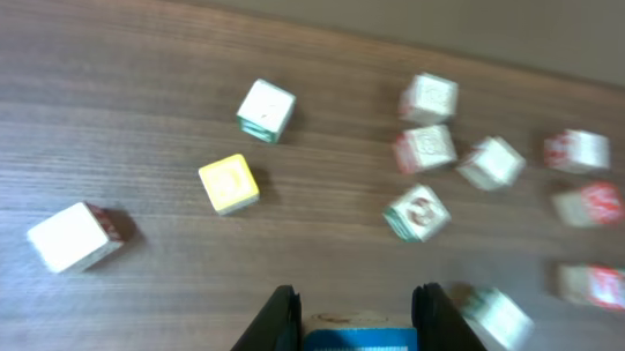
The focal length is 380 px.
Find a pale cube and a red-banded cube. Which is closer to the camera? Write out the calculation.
Pale cube: at (75, 237), depth ≈ 21.4 cm
Red-banded cube: at (588, 207), depth ≈ 31.7 cm
Compare the depths: 21.4 < 31.7
Closer: pale cube
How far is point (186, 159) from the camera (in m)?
0.27
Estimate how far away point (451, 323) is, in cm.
7.2
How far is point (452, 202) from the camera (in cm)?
31.2
